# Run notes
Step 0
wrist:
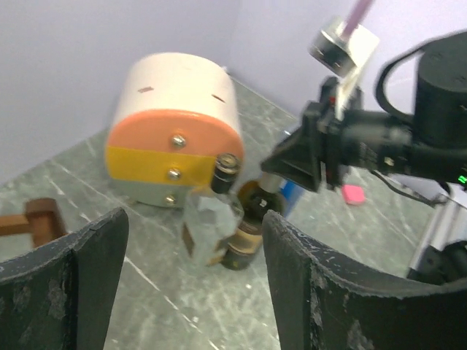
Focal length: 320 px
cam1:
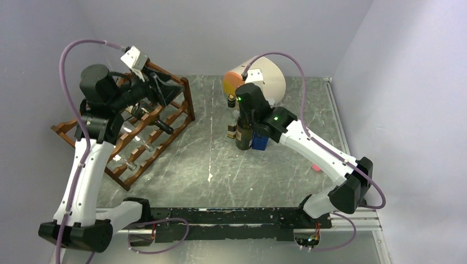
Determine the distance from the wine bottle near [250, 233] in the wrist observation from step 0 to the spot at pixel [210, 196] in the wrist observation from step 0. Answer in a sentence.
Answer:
I get 9.3 cm.
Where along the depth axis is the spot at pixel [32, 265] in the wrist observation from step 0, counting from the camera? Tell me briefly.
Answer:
7.5 cm from the camera.
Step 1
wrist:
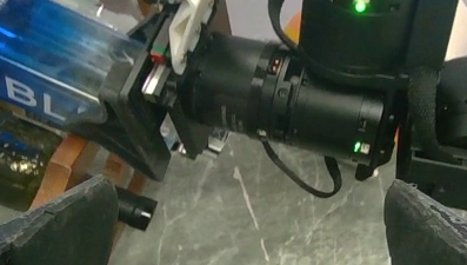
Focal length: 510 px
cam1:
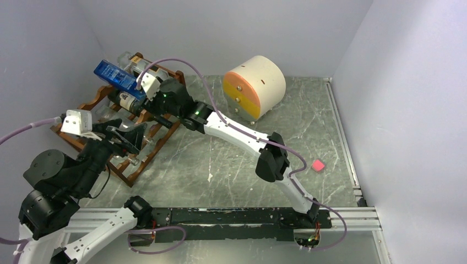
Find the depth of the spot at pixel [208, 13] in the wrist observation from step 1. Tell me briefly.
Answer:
Around 27.3 cm.
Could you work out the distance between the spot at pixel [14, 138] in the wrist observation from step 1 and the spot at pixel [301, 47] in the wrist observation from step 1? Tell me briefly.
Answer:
28.5 cm
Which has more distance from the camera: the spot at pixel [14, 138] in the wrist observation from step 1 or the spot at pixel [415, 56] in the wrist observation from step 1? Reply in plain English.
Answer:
The spot at pixel [14, 138] in the wrist observation from step 1, I'd say.
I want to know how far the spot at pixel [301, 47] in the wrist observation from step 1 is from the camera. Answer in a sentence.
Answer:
The depth is 25.7 cm.
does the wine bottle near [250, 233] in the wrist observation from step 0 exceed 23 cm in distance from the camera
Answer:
yes
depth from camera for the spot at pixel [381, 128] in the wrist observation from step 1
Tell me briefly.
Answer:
25.8 cm or so.
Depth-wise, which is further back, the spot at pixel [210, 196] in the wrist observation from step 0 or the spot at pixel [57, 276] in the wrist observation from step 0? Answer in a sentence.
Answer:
The spot at pixel [210, 196] in the wrist observation from step 0 is the more distant one.
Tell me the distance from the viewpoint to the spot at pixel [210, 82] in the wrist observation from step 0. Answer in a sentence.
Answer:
The spot at pixel [210, 82] in the wrist observation from step 0 sits about 52.1 cm away.
